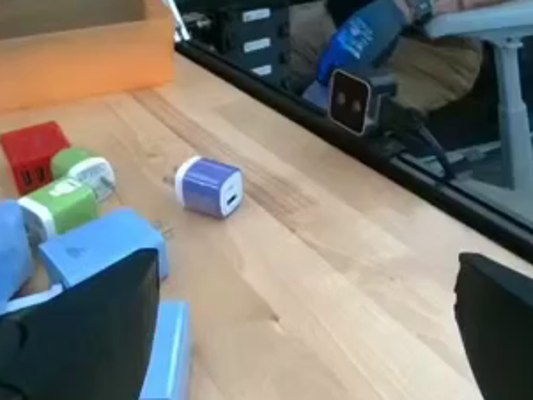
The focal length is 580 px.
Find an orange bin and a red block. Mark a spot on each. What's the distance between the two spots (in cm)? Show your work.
Orange bin: pixel (20, 52), depth: about 51.0 cm
Red block: pixel (30, 144), depth: about 41.5 cm
Offset across the image: about 9.9 cm
Depth offset = 51.0 - 41.5 = 9.5 cm
Distance = sqrt(offset across the image^2 + depth offset^2) = sqrt(9.9^2 + 9.5^2) = 13.7 cm
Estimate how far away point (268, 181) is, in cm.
41.1
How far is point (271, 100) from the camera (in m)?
0.531
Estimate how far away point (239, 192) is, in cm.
37.4
